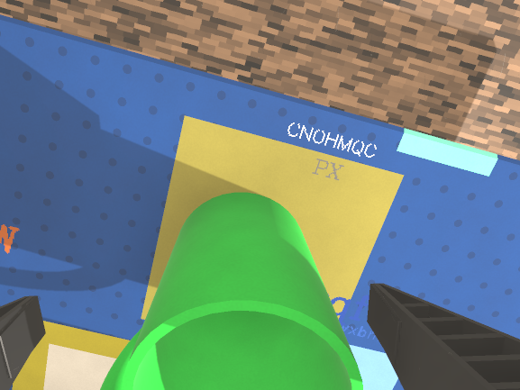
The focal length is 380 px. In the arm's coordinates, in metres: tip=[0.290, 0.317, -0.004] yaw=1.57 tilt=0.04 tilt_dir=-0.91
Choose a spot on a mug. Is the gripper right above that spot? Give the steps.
Mug: at (236, 348)
Where the gripper would land: (216, 233)
Gap right in the image ≈ 0.009 m
Gap up in the image ≈ -0.043 m
Image right, in the arm's axes = (cos(yaw), sin(yaw)) = (cos(1.57), sin(1.57)) = (0.001, 1.000)
Image up, in the arm's axes = (-sin(yaw), cos(yaw)) = (-1.000, 0.001)
Move = gap right · image right + gap up · image up = 0.009 · (0.001, 1.000) + (-0.043) · (-1.000, 0.001) = (0.043, 0.009) m
Goal = tip + move = (0.290, 0.317) + (0.043, 0.009) = (0.333, 0.326) m
Length of the move = √(0.043² + 0.009²) = 0.044 m
Lined up (within 0.02 m)? 0.044 ≥ 0.02, so no
